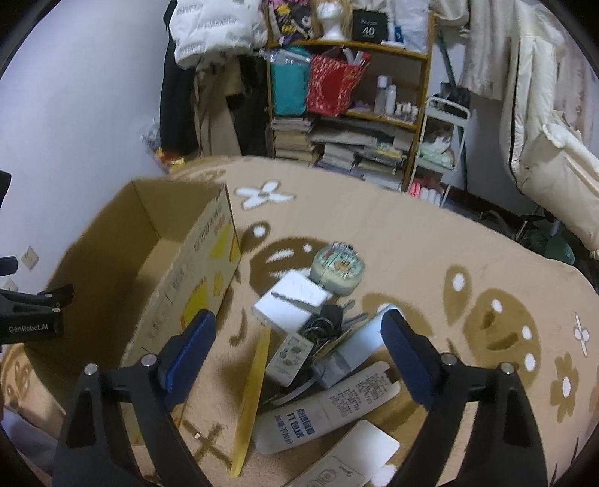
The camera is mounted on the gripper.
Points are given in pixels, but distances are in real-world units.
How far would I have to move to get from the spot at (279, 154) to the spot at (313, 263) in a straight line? ~0.994 m
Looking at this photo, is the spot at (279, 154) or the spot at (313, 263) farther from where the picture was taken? the spot at (279, 154)
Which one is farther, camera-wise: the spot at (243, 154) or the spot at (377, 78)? the spot at (243, 154)
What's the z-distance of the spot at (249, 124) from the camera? ~1.071 m
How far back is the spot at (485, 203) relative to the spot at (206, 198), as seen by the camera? ~0.823 m
